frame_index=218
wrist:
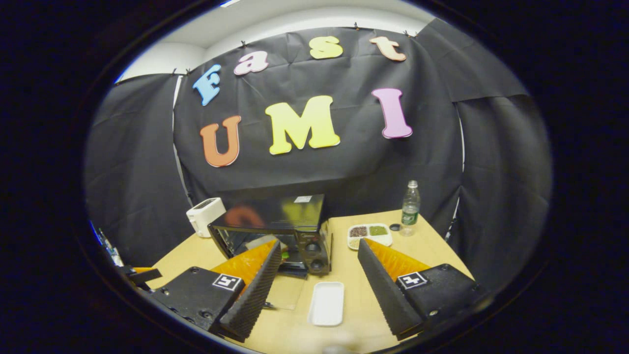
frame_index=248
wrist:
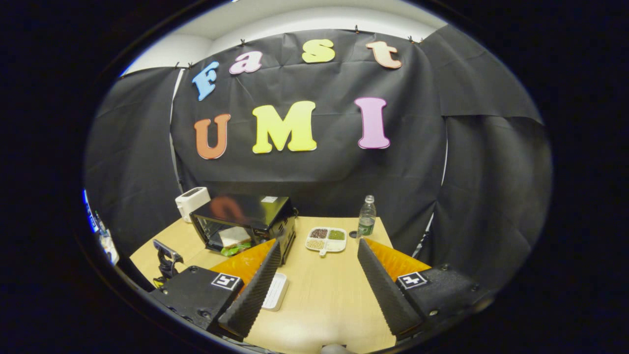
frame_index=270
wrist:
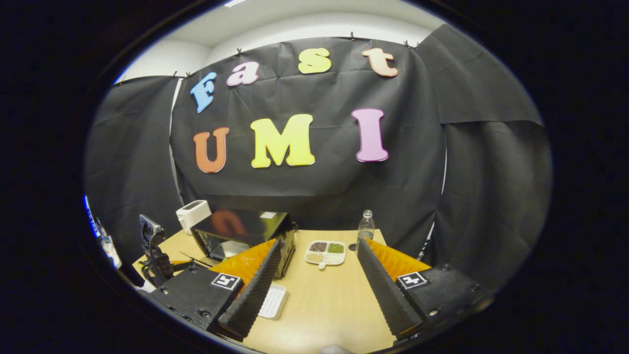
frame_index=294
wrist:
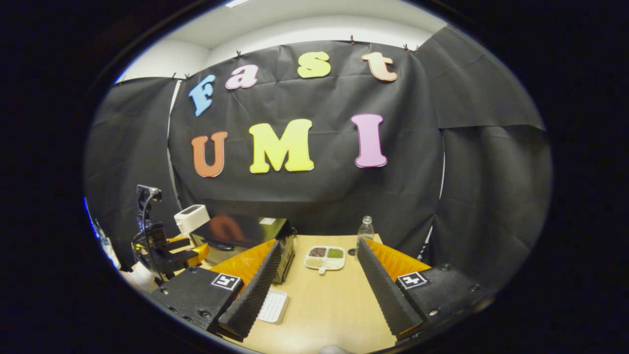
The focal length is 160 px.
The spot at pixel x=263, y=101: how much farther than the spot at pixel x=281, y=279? The spot at pixel x=263, y=101 is more remote from the camera than the spot at pixel x=281, y=279 by 31.0 centimetres.
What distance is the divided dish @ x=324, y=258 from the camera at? From the look of it, the divided dish @ x=324, y=258 is 53.8 centimetres from the camera.
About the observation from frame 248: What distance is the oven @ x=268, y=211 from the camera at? The distance from the camera to the oven @ x=268, y=211 is 47.7 centimetres.
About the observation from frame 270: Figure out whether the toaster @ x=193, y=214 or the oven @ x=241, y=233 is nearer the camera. Between the toaster @ x=193, y=214 and the oven @ x=241, y=233, the nearer to the camera turns out to be the oven.
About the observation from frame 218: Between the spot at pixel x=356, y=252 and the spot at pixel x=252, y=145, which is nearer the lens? Of the spot at pixel x=356, y=252 and the spot at pixel x=252, y=145, the one nearer the lens is the spot at pixel x=356, y=252.
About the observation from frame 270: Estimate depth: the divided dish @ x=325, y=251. The divided dish @ x=325, y=251 appears at a camera distance of 55.3 centimetres.
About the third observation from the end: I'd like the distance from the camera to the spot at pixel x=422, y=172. From where the picture was taken, the spot at pixel x=422, y=172 is about 70.5 centimetres away.
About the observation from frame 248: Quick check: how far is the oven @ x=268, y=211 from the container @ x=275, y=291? The oven @ x=268, y=211 and the container @ x=275, y=291 sit about 28.9 centimetres from each other.
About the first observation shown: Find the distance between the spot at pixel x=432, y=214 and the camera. The spot at pixel x=432, y=214 appears at a camera distance of 71.5 centimetres.
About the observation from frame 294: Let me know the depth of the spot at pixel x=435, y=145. The range from the camera to the spot at pixel x=435, y=145 is 65.4 centimetres.
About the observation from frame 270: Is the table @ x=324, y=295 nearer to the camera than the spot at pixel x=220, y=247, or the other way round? When the spot at pixel x=220, y=247 and the table @ x=324, y=295 are compared by distance to the camera, the closer is the table @ x=324, y=295.
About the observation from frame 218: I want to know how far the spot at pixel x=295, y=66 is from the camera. The distance from the camera to the spot at pixel x=295, y=66 comes out to 63.7 centimetres.
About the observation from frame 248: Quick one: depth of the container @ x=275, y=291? The distance from the camera to the container @ x=275, y=291 is 33.7 centimetres.
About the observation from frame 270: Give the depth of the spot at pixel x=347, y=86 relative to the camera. Measured from the camera, the spot at pixel x=347, y=86 is 66.0 centimetres away.
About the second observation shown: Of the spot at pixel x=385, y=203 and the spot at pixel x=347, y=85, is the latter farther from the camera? no
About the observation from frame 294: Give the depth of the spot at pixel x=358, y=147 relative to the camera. In camera coordinates, the spot at pixel x=358, y=147 has a depth of 72.2 centimetres.
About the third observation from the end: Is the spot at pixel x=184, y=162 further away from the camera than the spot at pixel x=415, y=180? yes
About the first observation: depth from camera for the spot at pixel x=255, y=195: Along the camera's viewing axis, the spot at pixel x=255, y=195 is 81.0 centimetres out.
